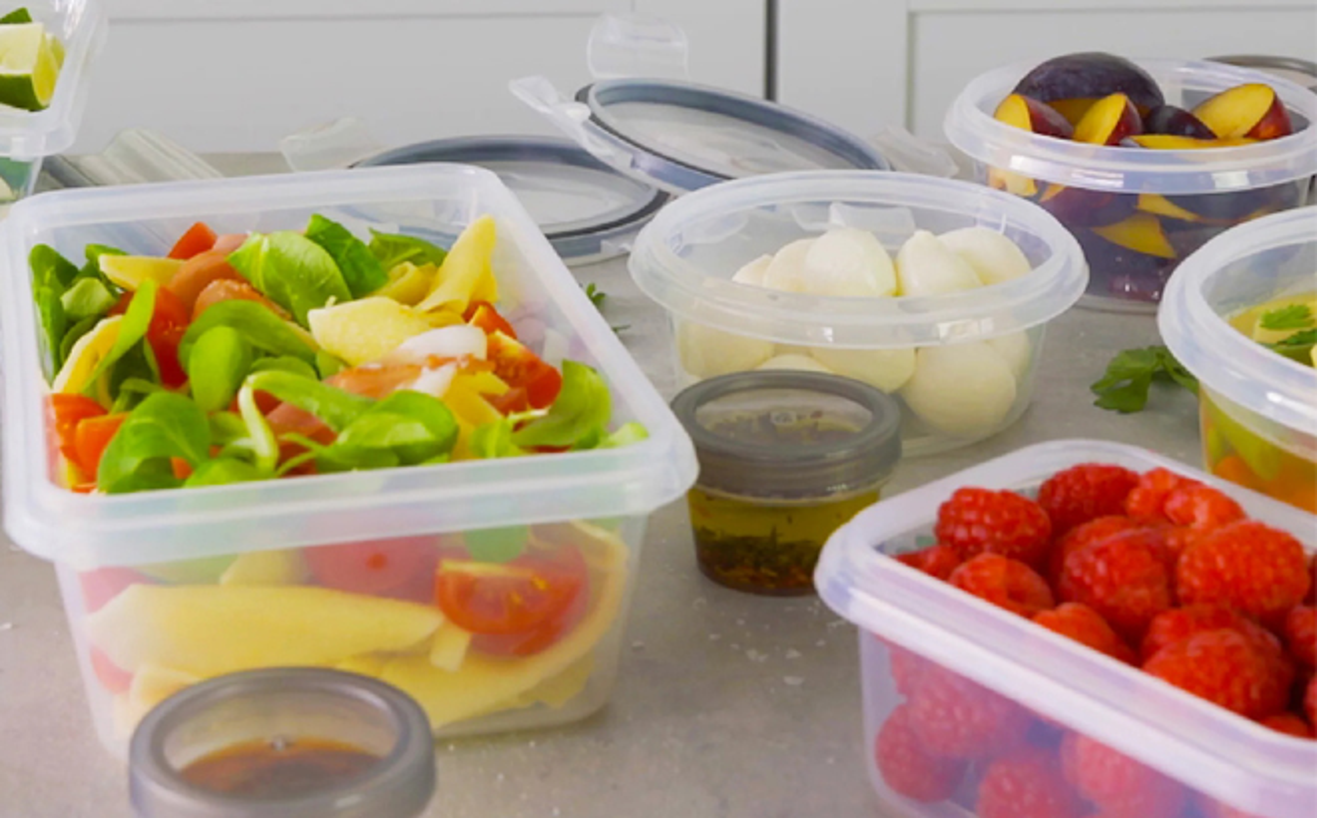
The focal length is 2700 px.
Lengthwise, the cherry tomato at <509, 591> comes in at around 3 cm.
The overall length of the raspberry at <1224, 673> works out to 3 cm.
The width of the white cheese ball at <960, 390> is 3 cm.
Between the raspberry at <1224, 673> and the clear plastic container at <863, 324>, the greater distance from the camera belongs to the clear plastic container.
